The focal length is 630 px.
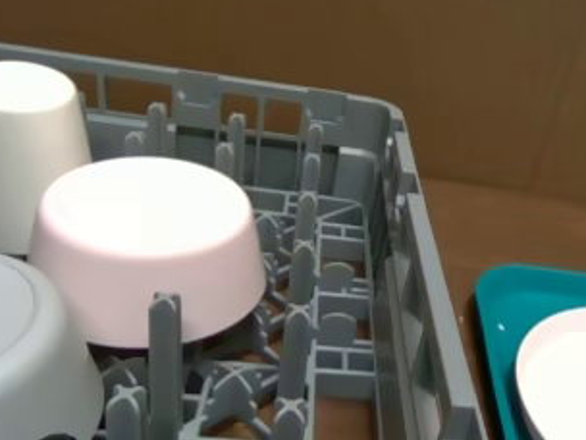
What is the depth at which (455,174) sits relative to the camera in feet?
2.024

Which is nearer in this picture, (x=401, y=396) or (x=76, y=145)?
(x=401, y=396)

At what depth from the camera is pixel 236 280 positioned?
305 mm

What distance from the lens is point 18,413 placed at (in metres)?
0.218

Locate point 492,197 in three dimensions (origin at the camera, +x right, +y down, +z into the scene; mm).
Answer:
(195, -22, 593)

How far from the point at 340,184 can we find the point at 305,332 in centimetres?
25.8

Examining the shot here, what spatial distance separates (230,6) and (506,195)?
1.023 ft

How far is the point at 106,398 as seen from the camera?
290mm

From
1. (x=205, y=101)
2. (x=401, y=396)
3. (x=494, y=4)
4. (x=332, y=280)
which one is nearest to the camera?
(x=401, y=396)

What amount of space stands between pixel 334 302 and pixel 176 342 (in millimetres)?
142

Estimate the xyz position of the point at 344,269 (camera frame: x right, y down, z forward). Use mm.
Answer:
(35, 33, 413)

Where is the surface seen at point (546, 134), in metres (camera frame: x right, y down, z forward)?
(0.245, -0.084, 0.581)

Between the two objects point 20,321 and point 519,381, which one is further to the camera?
point 519,381

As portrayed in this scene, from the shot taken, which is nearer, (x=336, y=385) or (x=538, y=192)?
(x=336, y=385)

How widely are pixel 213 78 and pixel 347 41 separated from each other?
153 mm

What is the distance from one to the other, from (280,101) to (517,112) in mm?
231

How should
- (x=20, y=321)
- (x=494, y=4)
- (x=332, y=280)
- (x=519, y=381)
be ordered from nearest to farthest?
(x=20, y=321) → (x=519, y=381) → (x=332, y=280) → (x=494, y=4)

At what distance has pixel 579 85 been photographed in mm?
555

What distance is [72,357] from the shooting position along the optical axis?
24.4 centimetres

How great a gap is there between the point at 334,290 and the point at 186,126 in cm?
18.2

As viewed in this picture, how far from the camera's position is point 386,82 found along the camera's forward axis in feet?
1.914

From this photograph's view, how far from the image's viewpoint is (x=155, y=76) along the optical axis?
480mm

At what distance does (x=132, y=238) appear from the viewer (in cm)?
28.9
